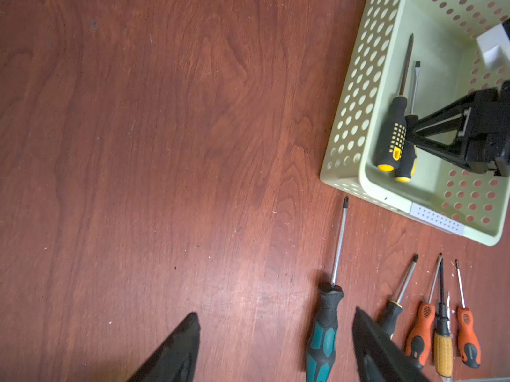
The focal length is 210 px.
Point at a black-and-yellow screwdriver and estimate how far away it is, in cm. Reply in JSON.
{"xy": [392, 136], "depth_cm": 26.3}
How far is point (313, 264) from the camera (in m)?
0.259
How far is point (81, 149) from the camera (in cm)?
18.3
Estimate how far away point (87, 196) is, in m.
0.185
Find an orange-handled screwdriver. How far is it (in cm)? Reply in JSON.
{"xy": [419, 336], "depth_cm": 29.9}
